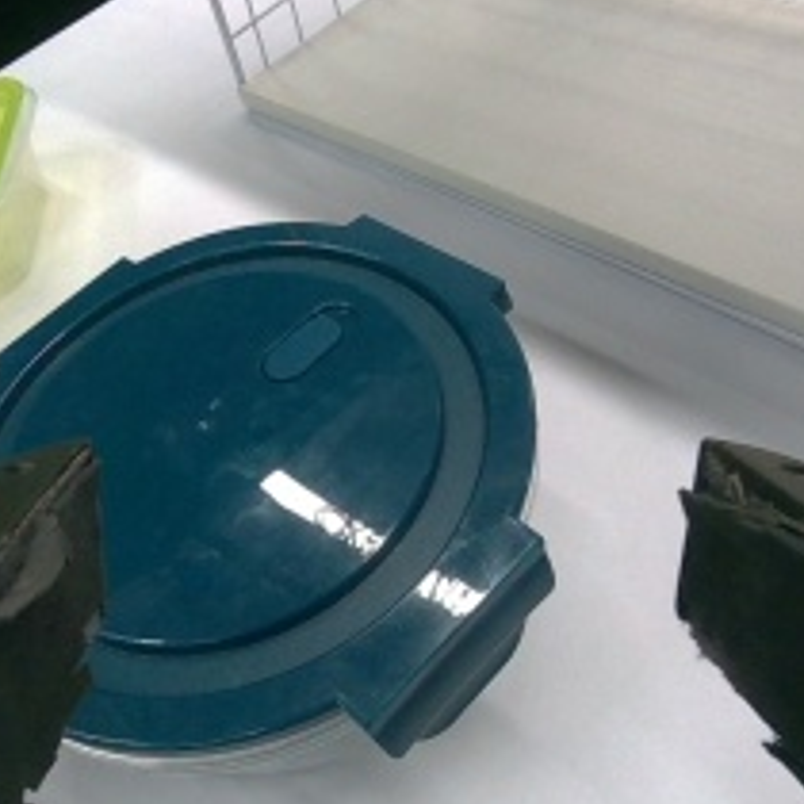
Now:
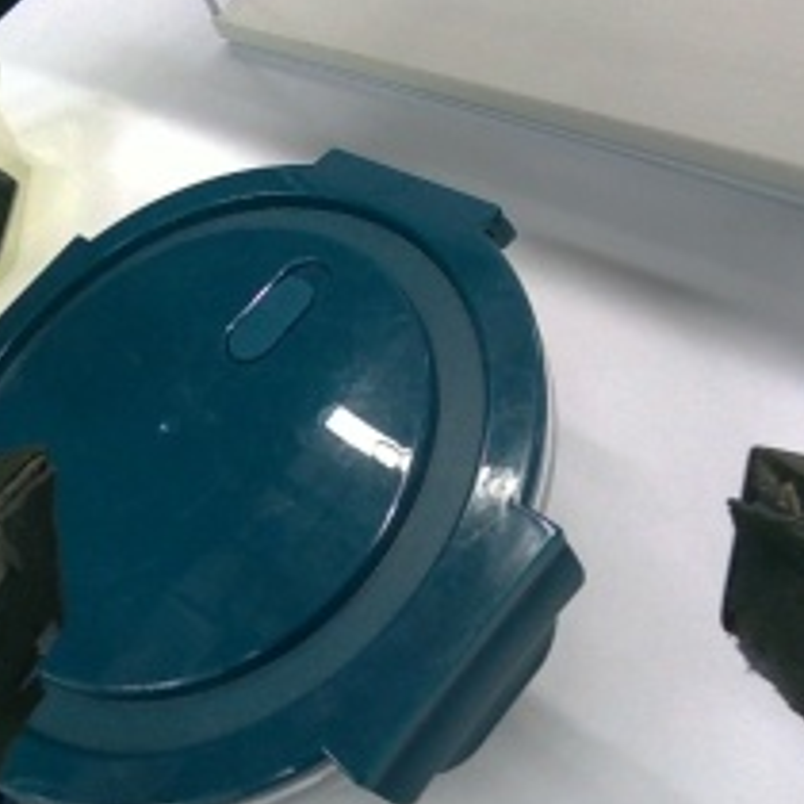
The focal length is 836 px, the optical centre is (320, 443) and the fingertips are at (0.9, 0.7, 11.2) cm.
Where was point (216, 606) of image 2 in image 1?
[242, 579]
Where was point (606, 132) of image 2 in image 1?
[580, 234]
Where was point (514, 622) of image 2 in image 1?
[500, 610]
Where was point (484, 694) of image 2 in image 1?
[468, 668]
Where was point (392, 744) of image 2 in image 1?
[394, 699]
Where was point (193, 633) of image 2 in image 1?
[220, 600]
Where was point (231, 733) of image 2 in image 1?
[251, 684]
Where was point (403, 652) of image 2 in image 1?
[406, 626]
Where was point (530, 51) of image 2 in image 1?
[520, 159]
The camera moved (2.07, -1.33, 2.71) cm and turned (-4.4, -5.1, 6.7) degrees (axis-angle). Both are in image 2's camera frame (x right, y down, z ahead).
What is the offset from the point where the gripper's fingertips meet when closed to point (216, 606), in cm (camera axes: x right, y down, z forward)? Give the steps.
In image 1: (242, 579)
Lens distortion: small
With the camera's turn undone = (242, 579) rotated by (4.4, 5.1, -6.7) degrees = (329, 517)
Parallax in x = 329 - 216 = 113 px
Pixels from centre = 329 - 320 = 9 px
Depth = (focal length × move right - pixels from centre × move ahead) / parallax = (836 × 2.07 - 9 × 2.71) / 113 = (1730.52 - 24.39) / 113 = 1706.13 / 113 = 15.1 cm
Right of the camera = (x - centre x) × depth / focal length = (216 - 320) × 15.1 / 836 = -1.9 cm
Down from the camera = (y - centre y) × depth / focal length = (606 - 443) × 15.1 / 836 = 2.9 cm
From the fingertips = (right, down, depth) - fingertips = (-1.9, 2.9, 15.1) - (0.9, 0.7, 11.2) = (-2.8, 2.2, 3.9) cm
Between the fingers? no
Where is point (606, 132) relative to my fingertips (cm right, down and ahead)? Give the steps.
In image 1: (580, 234)
Lens distortion: small
With the camera's turn undone = (580, 234) rotated by (4.4, 5.1, -6.7) degrees = (640, 121)
Parallax in x = 640 - 606 = 34 px
Pixels from centre = 640 - 320 = 320 px
Depth = (focal length × move right - pixels from centre × move ahead) / parallax = (836 × 2.07 - 320 × 2.71) / 34 = (1730.52 - 867.2) / 34 = 863.32 / 34 = 25.4 cm
Right of the camera = (x - centre x) × depth / focal length = (606 - 320) × 25.4 / 836 = 8.7 cm
Down from the camera = (y - centre y) × depth / focal length = (132 - 443) × 25.4 / 836 = -9.4 cm
From the fingertips = (right, down, depth) - fingertips = (8.7, -9.4, 25.4) - (0.9, 0.7, 11.2) = (7.8, -10.1, 14.2) cm
Between the fingers? no
